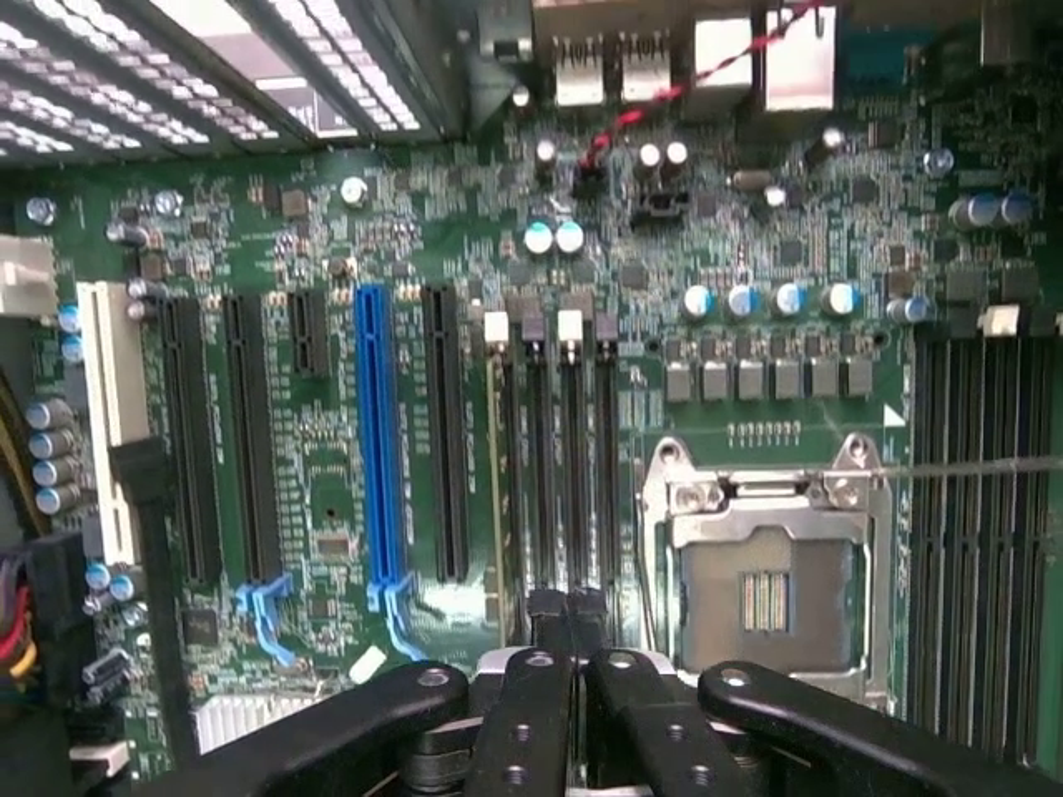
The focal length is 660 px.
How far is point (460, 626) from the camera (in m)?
0.209
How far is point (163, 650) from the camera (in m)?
0.208
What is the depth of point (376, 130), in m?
0.184
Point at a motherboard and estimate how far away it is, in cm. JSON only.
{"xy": [673, 377], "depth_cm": 19.1}
